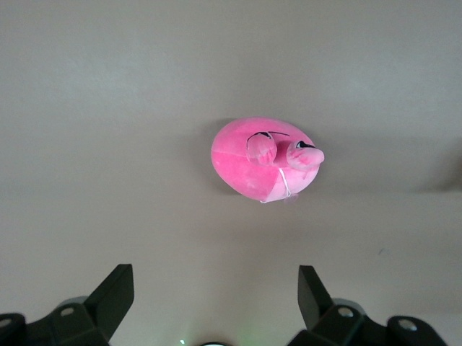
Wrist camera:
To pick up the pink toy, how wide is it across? 17.8 cm.
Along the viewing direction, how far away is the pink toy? 38.6 cm.
